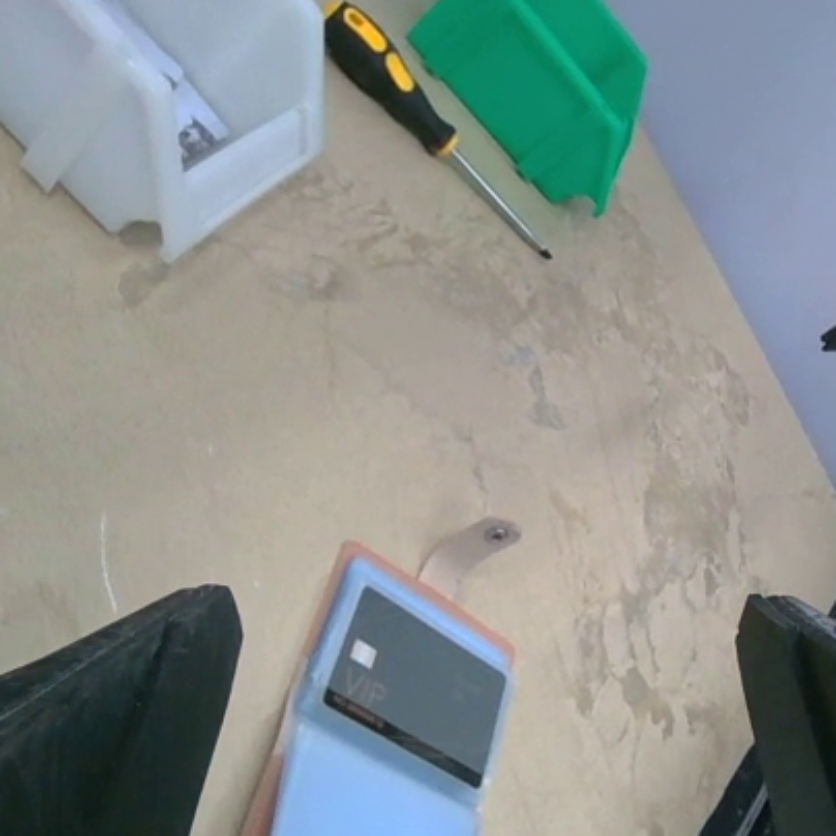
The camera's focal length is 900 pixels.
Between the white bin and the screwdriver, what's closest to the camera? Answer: the white bin
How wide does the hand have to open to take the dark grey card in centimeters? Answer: ~5.1 cm
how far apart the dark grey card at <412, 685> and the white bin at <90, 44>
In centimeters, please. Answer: ~26.5 cm
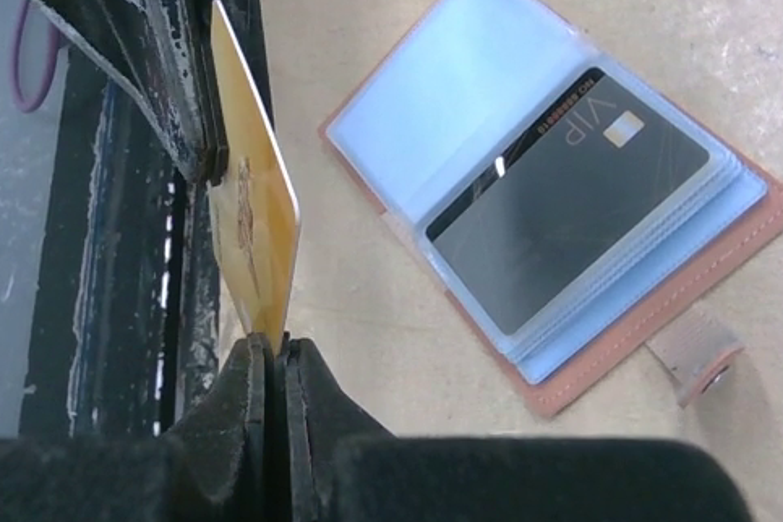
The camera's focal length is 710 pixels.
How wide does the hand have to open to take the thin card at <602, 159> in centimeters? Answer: ~5.0 cm
